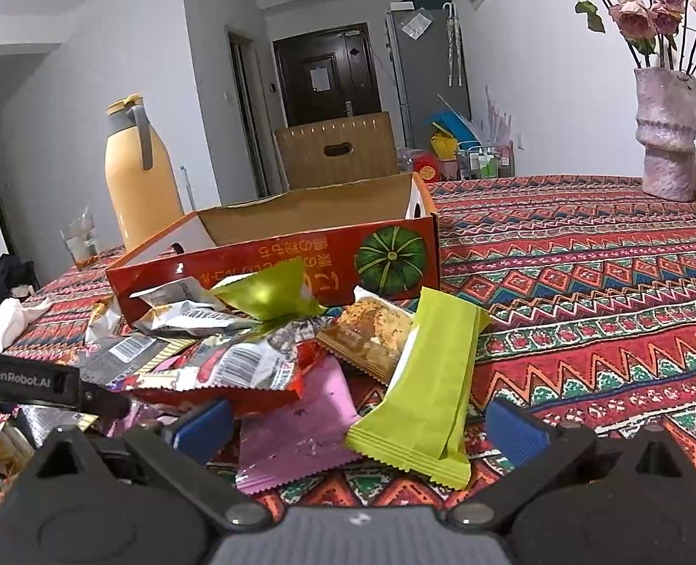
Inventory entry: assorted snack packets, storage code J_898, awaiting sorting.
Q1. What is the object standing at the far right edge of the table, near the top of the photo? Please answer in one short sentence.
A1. It is a vase holding pink flowers.

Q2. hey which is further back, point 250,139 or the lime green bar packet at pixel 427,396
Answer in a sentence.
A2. Given point 250,139 and the lime green bar packet at pixel 427,396, the farther one from the lens is point 250,139.

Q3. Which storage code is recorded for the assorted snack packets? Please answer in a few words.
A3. Storage code J_898

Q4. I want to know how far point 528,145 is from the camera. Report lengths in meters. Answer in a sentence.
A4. The camera is separated from point 528,145 by 1.63m.

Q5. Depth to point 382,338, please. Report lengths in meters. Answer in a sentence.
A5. In camera coordinates, point 382,338 has a depth of 0.23m.

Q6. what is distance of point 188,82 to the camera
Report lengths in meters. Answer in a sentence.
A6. From where the picture was taken, point 188,82 is about 2.44m away.

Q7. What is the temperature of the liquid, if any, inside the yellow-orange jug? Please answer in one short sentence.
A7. The photo cannot show the temperature of anything inside the jug.

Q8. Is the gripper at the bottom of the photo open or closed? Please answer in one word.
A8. Open

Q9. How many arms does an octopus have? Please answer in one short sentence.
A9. An octopus has eight arms.

